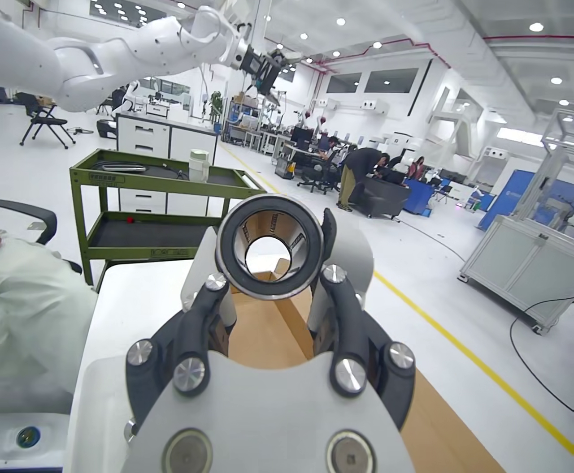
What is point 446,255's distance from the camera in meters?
3.020

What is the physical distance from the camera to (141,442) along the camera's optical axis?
4.4 cm

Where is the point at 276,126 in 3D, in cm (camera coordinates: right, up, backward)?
(-13.8, 279.6, -588.7)

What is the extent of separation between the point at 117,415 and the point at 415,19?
532.5 cm

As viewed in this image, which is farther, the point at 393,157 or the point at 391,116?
the point at 391,116

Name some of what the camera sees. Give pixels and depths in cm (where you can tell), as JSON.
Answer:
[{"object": "green cart", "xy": [148, 211]}, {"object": "box", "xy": [269, 332], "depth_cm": 53.2}, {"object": "bearing", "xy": [269, 249]}]

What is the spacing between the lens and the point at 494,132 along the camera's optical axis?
568.6 centimetres

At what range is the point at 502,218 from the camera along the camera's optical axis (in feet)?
6.778

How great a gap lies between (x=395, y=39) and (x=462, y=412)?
6719mm

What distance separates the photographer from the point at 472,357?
1379mm

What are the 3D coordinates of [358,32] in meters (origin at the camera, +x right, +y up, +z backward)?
(1.806, 4.533, -4.670)

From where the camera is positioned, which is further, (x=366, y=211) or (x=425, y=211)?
(x=425, y=211)

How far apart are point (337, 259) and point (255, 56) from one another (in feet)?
1.898

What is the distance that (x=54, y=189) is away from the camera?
192.7 cm

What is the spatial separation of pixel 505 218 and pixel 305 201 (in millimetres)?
2447

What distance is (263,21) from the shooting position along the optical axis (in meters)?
4.189

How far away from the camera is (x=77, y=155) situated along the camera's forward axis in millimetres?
2764

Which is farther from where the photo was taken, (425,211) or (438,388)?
(425,211)
